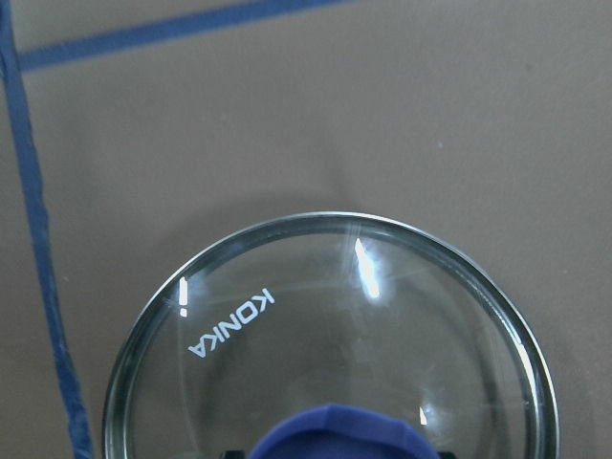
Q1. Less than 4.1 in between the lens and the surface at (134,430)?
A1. no

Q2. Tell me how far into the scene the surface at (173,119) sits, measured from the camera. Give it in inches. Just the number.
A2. 8.1

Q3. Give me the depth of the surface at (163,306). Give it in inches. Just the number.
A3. 7.7

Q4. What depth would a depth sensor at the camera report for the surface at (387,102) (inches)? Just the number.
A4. 8.0

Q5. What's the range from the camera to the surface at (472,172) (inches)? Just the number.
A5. 8.0

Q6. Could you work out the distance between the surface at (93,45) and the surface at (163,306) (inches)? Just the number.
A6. 5.0

